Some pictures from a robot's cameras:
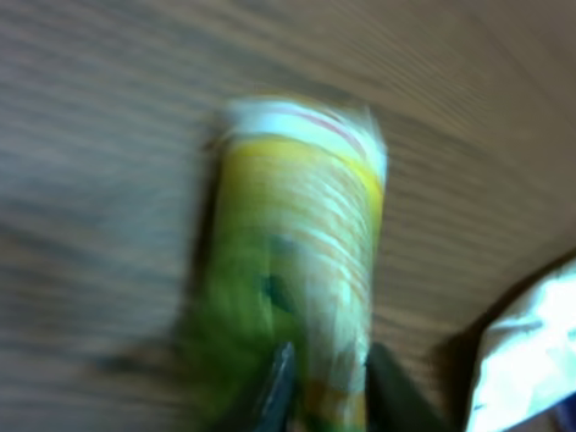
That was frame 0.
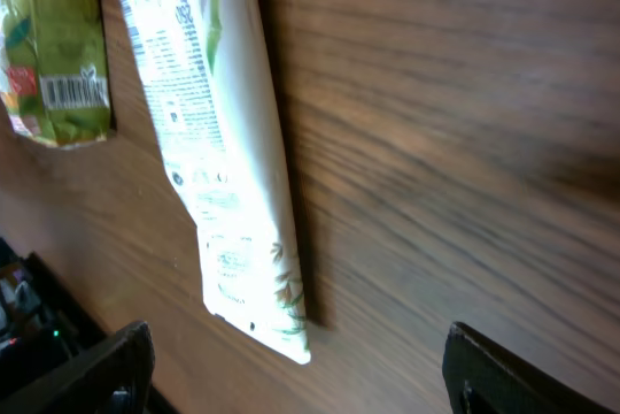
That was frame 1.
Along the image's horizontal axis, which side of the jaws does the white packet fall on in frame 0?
right

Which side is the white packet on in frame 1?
left

